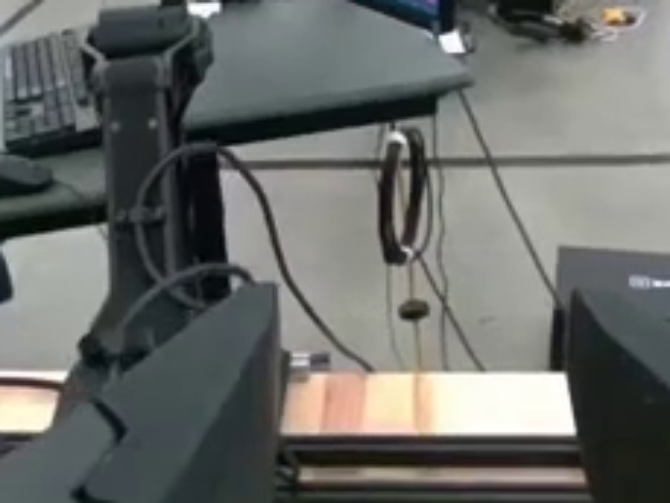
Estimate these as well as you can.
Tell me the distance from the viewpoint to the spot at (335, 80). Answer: 1.23 m.
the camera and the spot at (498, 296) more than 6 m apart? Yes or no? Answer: No.
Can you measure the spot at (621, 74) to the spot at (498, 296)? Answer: 1.60 m.
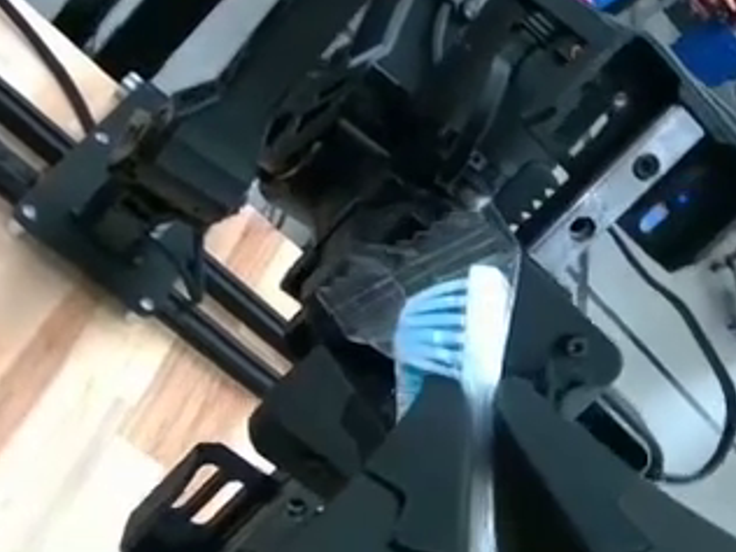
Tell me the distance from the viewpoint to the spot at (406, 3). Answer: 0.34 m.
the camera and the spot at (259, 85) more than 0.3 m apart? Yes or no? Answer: Yes.
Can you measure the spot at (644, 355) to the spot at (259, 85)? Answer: 3.34 m.
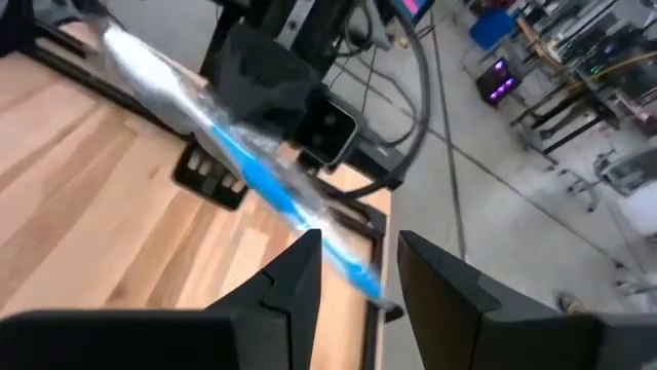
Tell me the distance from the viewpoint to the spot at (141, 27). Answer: 1.84 m.
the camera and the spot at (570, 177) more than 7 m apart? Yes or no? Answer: No.
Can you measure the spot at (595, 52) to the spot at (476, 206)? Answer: 3.13 m.
